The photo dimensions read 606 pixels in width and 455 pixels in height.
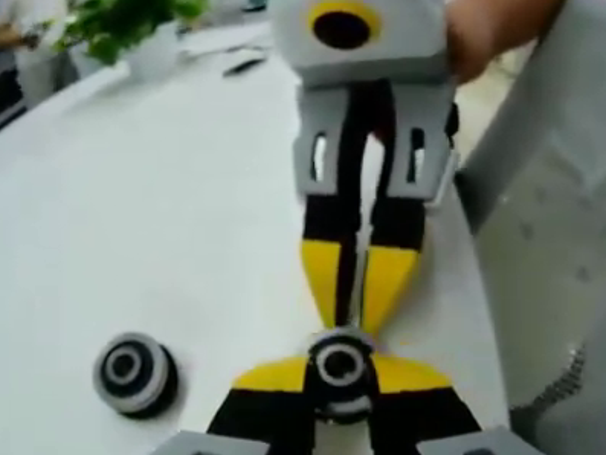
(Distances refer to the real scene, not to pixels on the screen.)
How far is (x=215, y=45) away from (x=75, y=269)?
955 millimetres

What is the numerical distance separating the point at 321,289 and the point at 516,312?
12.7cm

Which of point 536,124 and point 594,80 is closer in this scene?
point 594,80

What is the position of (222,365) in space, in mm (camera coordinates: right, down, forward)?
(-41, 68, 146)

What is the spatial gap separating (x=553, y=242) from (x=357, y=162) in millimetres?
134

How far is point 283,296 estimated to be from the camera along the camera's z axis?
0.575ft

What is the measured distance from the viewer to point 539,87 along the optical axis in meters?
0.174

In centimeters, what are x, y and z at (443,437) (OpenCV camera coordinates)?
(3.2, 5.1, 6.1)

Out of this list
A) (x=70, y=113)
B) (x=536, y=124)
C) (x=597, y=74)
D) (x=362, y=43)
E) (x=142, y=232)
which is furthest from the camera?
(x=70, y=113)

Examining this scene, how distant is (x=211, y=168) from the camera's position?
0.955 ft

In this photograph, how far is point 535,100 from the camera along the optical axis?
0.589 ft

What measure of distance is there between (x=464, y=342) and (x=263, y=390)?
0.349 feet

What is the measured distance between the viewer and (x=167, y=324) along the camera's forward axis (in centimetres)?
16.6

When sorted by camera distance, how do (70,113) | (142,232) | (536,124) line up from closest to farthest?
1. (536,124)
2. (142,232)
3. (70,113)

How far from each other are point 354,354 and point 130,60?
2.611 feet

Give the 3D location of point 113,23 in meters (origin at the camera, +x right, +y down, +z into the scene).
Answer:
(-0.429, -0.430, 0.517)

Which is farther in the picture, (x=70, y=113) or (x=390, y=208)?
(x=70, y=113)

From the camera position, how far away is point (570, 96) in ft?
0.494

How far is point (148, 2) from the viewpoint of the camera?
20.26 inches

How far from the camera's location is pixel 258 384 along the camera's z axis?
0.089m

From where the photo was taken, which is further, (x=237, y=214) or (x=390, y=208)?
(x=237, y=214)

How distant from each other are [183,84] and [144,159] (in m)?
0.317

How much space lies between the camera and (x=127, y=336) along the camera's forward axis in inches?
5.51
